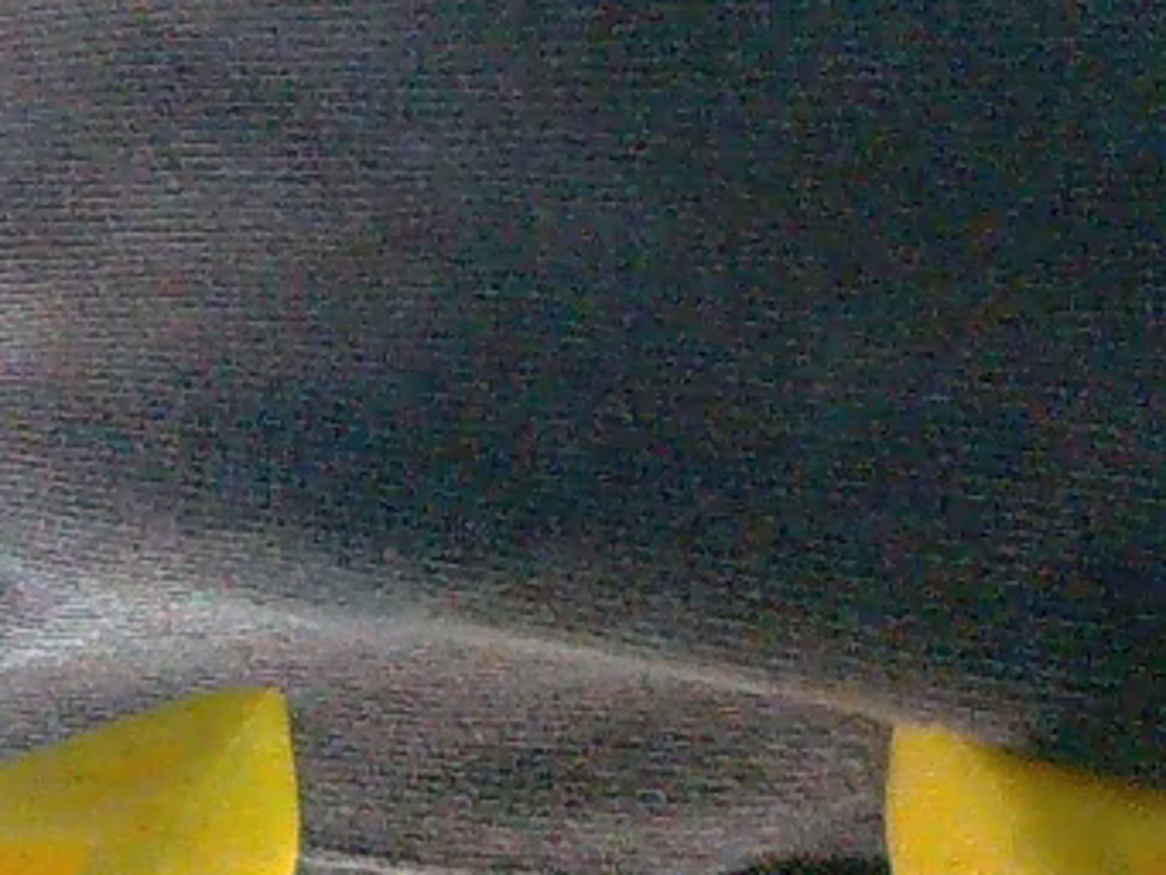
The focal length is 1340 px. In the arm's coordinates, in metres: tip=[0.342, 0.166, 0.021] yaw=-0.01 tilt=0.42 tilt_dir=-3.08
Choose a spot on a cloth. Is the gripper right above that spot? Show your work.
Cloth: at (630, 114)
Where the gripper would land: (629, 688)
Error right in the picture ≈ 0.000 m
Error up in the picture ≈ 0.045 m
Picture right, in the arm's axes = (cos(yaw), sin(yaw)) = (cos(-0.01), sin(-0.01)) = (1.000, -0.010)
Picture up, in the arm's axes = (-sin(yaw), cos(yaw)) = (0.010, 1.000)
Move = error right × picture right + error up × picture up = 0.000 × (1.000, -0.010) + 0.045 × (0.010, 1.000) = (0.000, 0.045) m
Goal = tip + move = (0.342, 0.166) + (0.000, 0.045) = (0.342, 0.211) m
Length of the move = √(0.000² + 0.045²) = 0.045 m
Lined up (within 0.02 m)? 0.045 ≥ 0.02, so no
